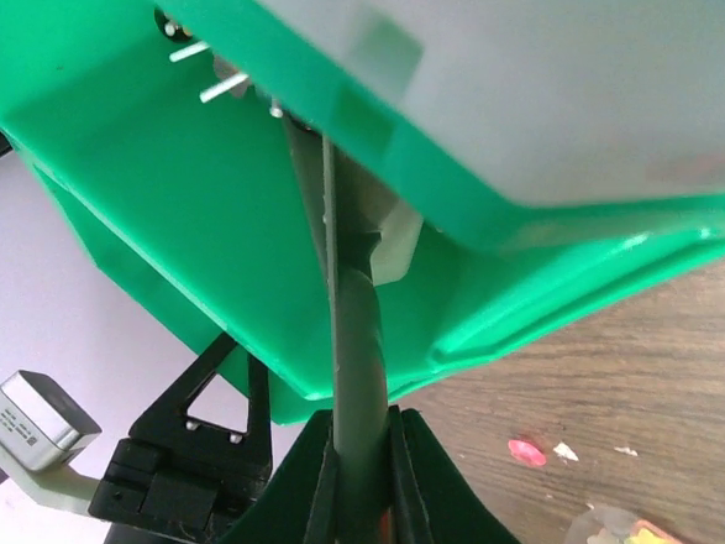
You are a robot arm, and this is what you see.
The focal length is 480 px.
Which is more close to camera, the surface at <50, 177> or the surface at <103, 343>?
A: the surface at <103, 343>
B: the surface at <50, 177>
B
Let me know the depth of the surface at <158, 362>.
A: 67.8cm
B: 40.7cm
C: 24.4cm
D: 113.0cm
A
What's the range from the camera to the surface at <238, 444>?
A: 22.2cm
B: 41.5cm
A
